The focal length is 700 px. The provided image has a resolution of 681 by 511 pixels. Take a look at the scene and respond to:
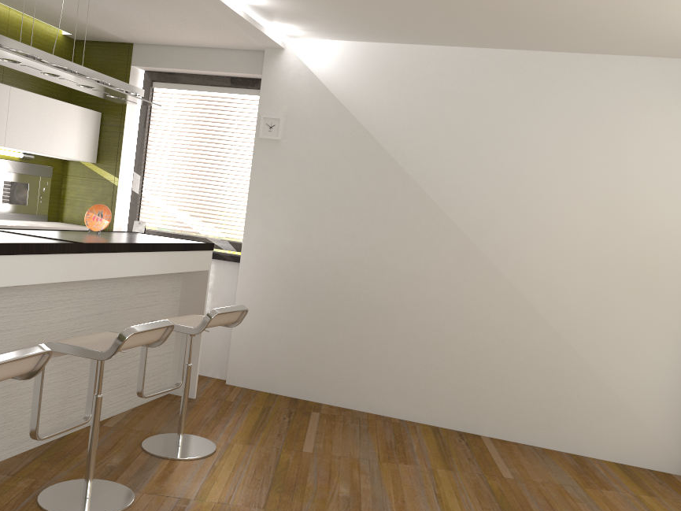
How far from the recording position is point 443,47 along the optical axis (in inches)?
199

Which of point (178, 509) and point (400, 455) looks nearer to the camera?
point (178, 509)

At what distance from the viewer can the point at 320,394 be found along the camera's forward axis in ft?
17.6

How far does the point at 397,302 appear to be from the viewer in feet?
17.0

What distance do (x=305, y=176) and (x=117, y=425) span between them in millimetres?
2247

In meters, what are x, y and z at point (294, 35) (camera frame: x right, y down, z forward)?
(-0.35, -1.67, 5.29)

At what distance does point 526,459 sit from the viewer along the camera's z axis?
15.1 ft

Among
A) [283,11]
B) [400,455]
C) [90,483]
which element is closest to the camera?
[90,483]

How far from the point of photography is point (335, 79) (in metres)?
5.28

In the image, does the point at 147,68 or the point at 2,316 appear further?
the point at 147,68

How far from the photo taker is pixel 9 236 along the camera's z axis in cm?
348

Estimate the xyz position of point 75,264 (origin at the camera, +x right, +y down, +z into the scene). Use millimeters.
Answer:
(-1348, 44, 3565)

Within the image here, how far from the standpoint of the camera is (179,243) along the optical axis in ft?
14.9

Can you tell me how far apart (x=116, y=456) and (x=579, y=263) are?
320 centimetres

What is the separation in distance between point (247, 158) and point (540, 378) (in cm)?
289

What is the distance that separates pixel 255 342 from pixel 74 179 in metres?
2.19

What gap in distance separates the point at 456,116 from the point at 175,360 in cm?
269

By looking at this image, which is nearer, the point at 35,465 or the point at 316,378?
the point at 35,465

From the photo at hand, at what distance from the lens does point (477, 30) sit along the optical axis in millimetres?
4555

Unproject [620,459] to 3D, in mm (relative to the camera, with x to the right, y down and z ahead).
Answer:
(1910, 1389, 4758)

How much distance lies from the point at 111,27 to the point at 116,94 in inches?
61.8

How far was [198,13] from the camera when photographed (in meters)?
4.68

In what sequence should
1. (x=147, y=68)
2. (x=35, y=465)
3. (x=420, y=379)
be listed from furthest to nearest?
(x=147, y=68)
(x=420, y=379)
(x=35, y=465)
